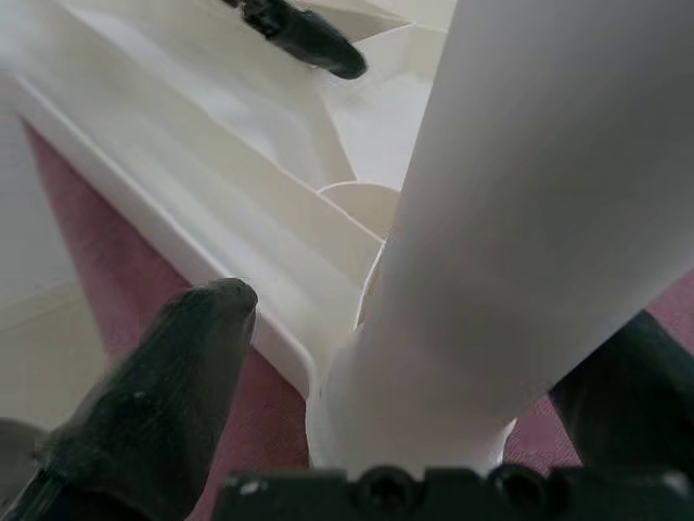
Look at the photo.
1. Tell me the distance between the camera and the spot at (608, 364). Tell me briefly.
7cm.
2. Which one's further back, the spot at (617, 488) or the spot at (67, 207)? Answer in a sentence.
The spot at (67, 207) sits farther back.
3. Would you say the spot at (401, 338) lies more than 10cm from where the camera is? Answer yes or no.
no
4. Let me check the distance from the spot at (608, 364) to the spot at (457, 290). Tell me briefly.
3cm or so.
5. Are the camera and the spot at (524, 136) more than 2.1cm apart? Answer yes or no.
yes
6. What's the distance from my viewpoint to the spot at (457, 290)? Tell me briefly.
Estimated at 7cm.
